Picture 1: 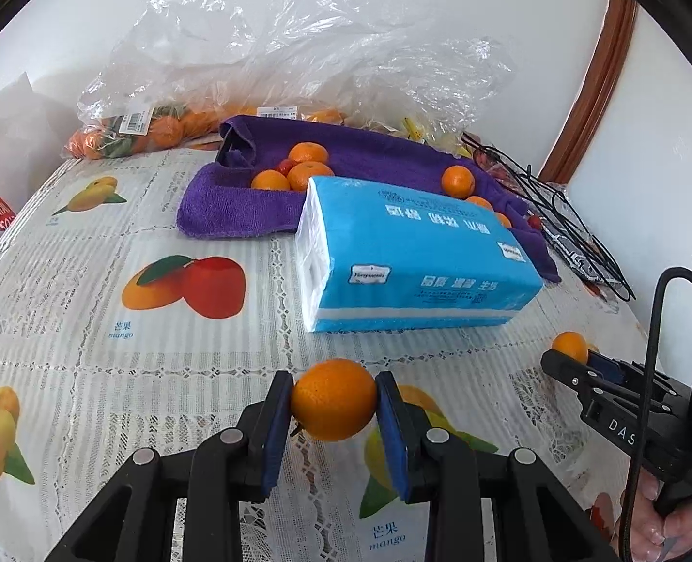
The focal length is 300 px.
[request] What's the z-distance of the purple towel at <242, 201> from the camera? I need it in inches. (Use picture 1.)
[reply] Close to 7.4 inches.
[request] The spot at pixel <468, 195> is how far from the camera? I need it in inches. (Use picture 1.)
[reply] About 13.5 inches.
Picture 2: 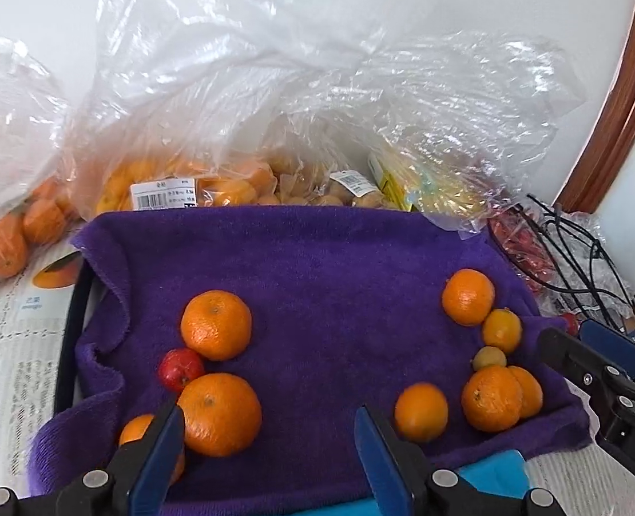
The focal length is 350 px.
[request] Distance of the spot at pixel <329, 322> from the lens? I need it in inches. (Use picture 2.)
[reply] About 9.3 inches from the camera.
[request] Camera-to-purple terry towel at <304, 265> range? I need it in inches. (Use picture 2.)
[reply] 10.7 inches.
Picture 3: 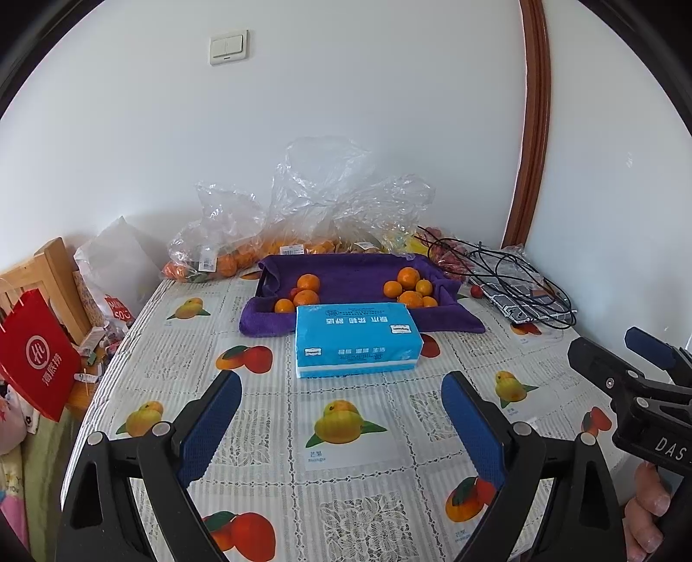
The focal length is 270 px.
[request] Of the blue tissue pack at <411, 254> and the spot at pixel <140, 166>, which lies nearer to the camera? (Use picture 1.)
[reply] The blue tissue pack at <411, 254> sits closer.
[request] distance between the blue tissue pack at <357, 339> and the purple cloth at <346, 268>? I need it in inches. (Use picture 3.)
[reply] approx 10.8 inches
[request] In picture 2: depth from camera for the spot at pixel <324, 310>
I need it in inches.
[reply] 9.6 inches or so.
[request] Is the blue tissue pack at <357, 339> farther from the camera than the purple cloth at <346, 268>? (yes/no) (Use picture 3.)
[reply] no
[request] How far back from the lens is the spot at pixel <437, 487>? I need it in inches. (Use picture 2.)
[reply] The camera is 2.6 inches from the spot at pixel <437, 487>.
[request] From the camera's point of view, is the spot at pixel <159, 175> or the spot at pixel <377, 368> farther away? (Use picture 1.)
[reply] the spot at pixel <159, 175>
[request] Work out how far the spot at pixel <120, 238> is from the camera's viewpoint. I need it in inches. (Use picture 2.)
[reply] I'd estimate 8.8 inches.
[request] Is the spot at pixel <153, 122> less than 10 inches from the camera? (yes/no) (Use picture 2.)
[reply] yes
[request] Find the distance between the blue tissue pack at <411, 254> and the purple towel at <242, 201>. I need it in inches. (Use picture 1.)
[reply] Best guess: 4.6 inches.
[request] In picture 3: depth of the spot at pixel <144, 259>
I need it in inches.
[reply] Roughly 20.7 inches from the viewpoint.
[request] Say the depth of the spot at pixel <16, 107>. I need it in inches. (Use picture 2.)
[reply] It's 4.6 inches away.
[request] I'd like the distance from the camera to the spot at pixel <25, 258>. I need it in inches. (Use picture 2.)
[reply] Around 8.4 inches.
